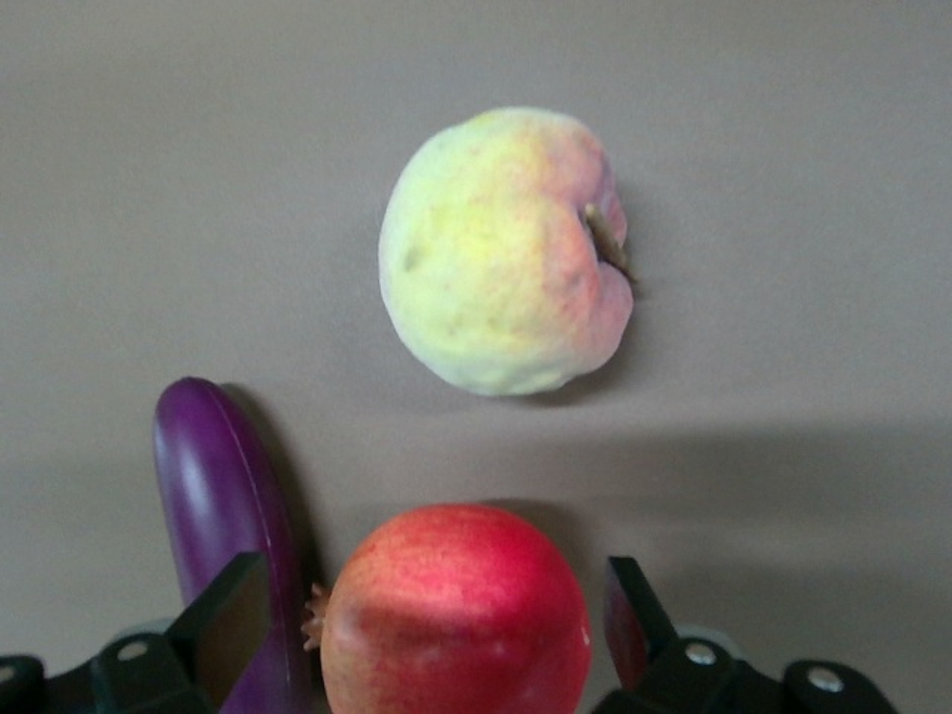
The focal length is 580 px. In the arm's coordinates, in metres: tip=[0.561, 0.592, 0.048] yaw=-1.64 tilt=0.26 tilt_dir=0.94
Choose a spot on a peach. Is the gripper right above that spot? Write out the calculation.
Peach: pixel (507, 278)
Spot straight below the gripper: (441, 568)
Error right in the picture ≈ 0.024 m
Error up in the picture ≈ 0.078 m
Picture right, in the arm's axes = (cos(yaw), sin(yaw)) = (cos(-1.64), sin(-1.64)) = (-0.069, -0.998)
Picture up, in the arm's axes = (-sin(yaw), cos(yaw)) = (0.998, -0.069)
Move = error right × picture right + error up × picture up = 0.024 × (-0.069, -0.998) + 0.078 × (0.998, -0.069) = (0.076, -0.029) m
New position = tip + move = (0.561, 0.592) + (0.076, -0.029) = (0.637, 0.563) m
Length of the move = √(0.076² + (-0.029)²) = 0.081 m
Lined up (within 0.02 m)? 0.081 ≥ 0.02, so no
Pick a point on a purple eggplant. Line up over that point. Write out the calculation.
Purple eggplant: pixel (223, 502)
Spot straight below the gripper: (441, 568)
Error right in the picture ≈ -0.084 m
Error up in the picture ≈ 0.012 m
Picture right, in the arm's axes = (cos(yaw), sin(yaw)) = (cos(-1.64), sin(-1.64)) = (-0.069, -0.998)
Picture up, in the arm's axes = (-sin(yaw), cos(yaw)) = (0.998, -0.069)
Move = error right × picture right + error up × picture up = -0.084 × (-0.069, -0.998) + 0.012 × (0.998, -0.069) = (0.018, 0.083) m
New position = tip + move = (0.561, 0.592) + (0.018, 0.083) = (0.579, 0.675) m
Length of the move = √(0.018² + 0.083²) = 0.085 m
Lined up to begin with (within 0.02 m)? 0.085 ≥ 0.02, so no
